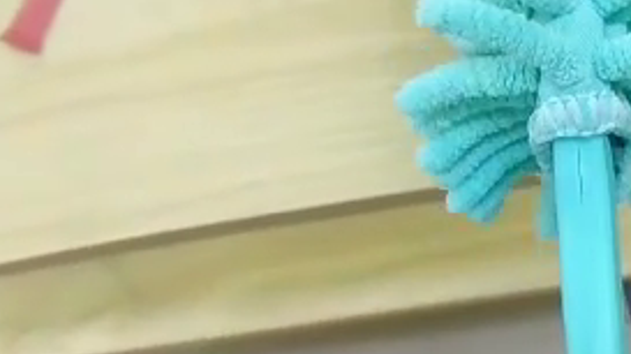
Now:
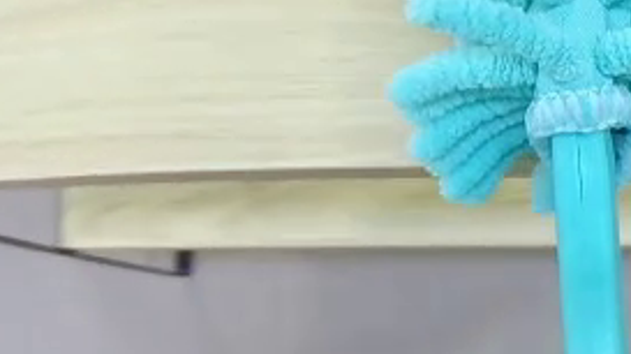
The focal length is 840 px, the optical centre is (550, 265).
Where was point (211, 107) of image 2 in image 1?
[52, 207]
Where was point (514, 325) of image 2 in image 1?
out of view
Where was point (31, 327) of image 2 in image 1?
out of view
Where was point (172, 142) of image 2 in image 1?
[26, 238]
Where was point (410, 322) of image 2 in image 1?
out of view
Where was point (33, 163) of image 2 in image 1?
out of view
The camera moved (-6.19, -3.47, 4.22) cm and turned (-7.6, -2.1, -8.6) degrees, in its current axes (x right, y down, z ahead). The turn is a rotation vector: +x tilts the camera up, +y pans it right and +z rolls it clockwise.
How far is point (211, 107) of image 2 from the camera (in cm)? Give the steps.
Match in image 1: (52, 207)
Lens distortion: too large to triangulate
Depth by eye ≈ 20.2 cm
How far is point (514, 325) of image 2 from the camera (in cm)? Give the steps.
Match in image 1: out of view, so can't triangulate
Depth by eye ≈ 53.8 cm
